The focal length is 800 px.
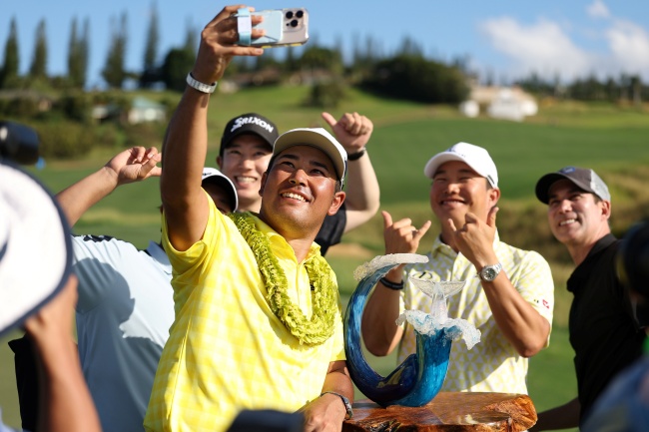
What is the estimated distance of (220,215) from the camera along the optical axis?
2.62 m

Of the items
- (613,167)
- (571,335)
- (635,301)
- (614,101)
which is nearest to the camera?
(635,301)

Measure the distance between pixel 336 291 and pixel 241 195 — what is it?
1.33 metres

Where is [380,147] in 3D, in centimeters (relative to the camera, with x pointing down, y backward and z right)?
(-365, -4247, 299)

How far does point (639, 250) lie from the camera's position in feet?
4.00

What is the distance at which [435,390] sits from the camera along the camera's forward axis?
9.32 feet

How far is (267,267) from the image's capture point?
2.62 metres

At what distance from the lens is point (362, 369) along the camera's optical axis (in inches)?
114

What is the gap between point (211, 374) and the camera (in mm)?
2447

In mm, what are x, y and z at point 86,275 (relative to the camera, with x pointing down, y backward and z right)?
(235, -3148, -936)

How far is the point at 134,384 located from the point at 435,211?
1.64m

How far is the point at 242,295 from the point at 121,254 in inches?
37.0

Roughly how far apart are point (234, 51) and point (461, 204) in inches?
74.9

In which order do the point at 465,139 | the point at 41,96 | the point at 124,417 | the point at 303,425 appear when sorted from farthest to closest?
the point at 41,96 > the point at 465,139 > the point at 124,417 > the point at 303,425

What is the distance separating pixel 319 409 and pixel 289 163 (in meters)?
0.90

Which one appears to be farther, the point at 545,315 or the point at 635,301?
the point at 545,315

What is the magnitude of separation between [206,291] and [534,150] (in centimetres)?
4350

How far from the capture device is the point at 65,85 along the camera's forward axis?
237 feet

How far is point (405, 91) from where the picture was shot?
74.4m

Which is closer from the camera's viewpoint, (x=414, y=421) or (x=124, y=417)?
(x=414, y=421)

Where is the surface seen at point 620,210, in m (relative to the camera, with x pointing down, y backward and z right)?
(-0.18, -23.91, 8.83)

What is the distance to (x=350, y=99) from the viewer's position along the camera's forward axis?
2653 inches

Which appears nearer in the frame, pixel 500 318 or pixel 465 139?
pixel 500 318
